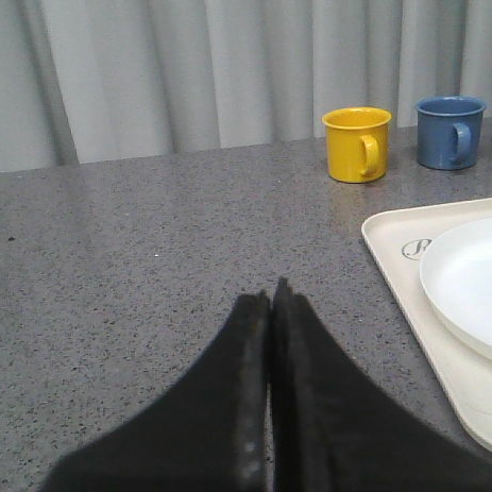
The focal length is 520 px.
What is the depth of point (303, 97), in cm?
72.8
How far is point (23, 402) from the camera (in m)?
0.328
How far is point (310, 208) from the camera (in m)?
0.537
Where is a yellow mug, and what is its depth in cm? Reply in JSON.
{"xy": [356, 135], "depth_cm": 55.3}
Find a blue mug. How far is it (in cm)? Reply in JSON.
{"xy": [448, 120], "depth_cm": 56.4}
